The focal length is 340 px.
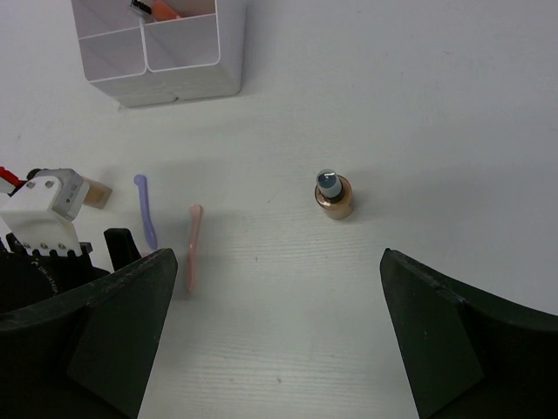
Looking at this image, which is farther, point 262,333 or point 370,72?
point 370,72

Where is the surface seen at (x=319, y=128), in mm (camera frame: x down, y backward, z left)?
(-94, -410, -52)

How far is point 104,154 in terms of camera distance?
19.23 inches

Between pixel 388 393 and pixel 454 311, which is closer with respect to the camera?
pixel 454 311

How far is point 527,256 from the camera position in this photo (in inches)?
12.79

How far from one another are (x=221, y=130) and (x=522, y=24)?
36.2cm

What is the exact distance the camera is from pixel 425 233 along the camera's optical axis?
0.35 metres

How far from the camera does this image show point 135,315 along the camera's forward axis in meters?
0.11

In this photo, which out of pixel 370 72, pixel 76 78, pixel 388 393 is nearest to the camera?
pixel 388 393

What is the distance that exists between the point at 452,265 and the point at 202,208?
0.942ft

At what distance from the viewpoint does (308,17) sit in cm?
44.6

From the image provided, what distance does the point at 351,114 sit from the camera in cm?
40.2

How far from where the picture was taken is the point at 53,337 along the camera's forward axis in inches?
2.79

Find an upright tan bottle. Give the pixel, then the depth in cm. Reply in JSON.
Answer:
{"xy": [333, 195], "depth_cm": 31.8}

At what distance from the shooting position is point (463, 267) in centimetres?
33.8

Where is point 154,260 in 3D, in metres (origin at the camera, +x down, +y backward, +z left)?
(0.019, -0.127, 0.045)

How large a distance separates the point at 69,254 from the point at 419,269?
29.4 centimetres

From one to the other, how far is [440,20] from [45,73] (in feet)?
1.95
